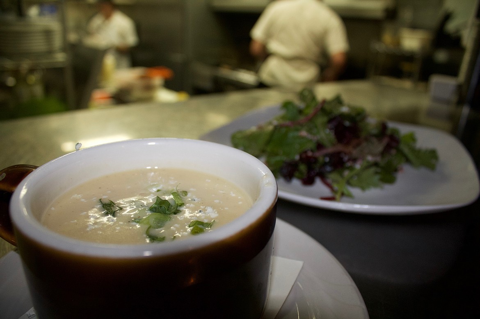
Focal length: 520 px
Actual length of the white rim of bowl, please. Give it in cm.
The physical length of the white rim of bowl comes to roughly 10.7 cm.
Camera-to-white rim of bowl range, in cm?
Along the camera's viewing axis, the white rim of bowl is 19.8 cm out.
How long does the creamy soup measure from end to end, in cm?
Measured end to end, the creamy soup is approximately 9.9 cm.
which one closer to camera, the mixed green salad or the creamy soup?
Of the mixed green salad and the creamy soup, the one in front from the camera's view is the creamy soup.
